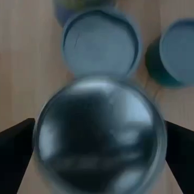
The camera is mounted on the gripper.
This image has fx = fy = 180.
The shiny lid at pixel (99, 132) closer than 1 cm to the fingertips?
No.
